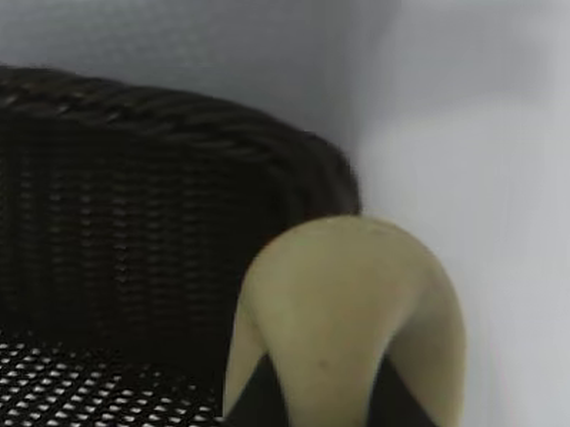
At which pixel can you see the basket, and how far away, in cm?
(63,222), 36.9 cm

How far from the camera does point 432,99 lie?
0.296 metres

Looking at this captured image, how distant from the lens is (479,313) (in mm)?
299

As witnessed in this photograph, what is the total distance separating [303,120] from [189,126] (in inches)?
4.39

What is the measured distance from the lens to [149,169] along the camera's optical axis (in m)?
0.346

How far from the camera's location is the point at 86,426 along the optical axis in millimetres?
338

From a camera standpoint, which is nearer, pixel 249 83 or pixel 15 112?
pixel 15 112

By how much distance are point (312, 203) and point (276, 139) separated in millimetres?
21

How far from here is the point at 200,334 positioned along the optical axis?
1.150ft

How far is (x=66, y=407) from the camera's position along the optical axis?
34.9 cm

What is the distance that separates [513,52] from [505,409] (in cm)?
14.5

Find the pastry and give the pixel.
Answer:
(340,306)

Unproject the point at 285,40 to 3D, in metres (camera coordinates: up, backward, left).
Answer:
(0.075, -0.319, 0.000)

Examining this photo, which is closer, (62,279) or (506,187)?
(506,187)

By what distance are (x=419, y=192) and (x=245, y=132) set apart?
11.8 centimetres

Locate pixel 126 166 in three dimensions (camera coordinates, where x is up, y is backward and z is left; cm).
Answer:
(2.2, -35.1, 7.5)

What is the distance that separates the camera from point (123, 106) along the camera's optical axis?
228 millimetres

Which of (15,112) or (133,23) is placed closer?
(15,112)

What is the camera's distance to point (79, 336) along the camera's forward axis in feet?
1.250
